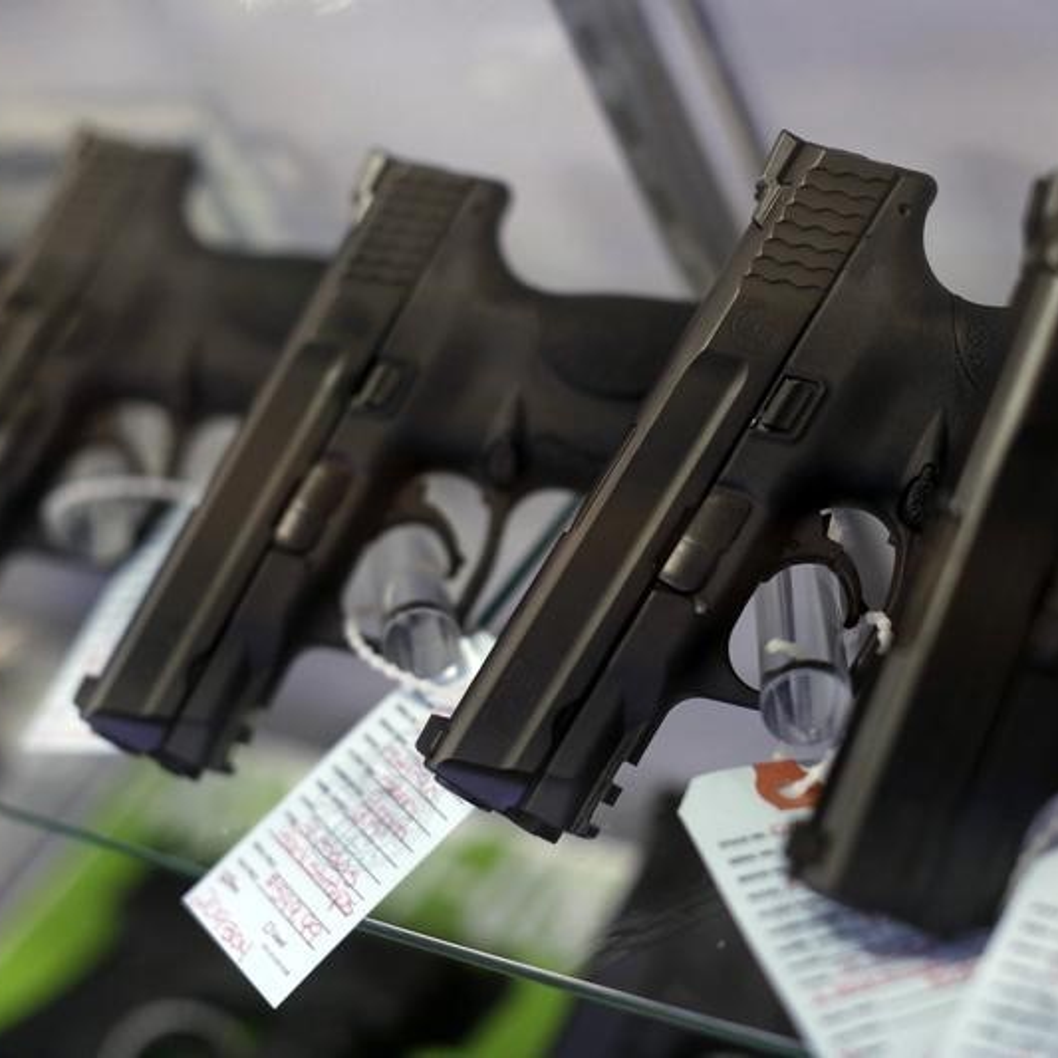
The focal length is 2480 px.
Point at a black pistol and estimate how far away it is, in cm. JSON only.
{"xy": [741, 491], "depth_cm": 51.9}
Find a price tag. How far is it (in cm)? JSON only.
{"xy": [326, 850], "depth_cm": 54.3}
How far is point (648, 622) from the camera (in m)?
0.517
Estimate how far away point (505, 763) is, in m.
0.511
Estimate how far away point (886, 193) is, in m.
0.527
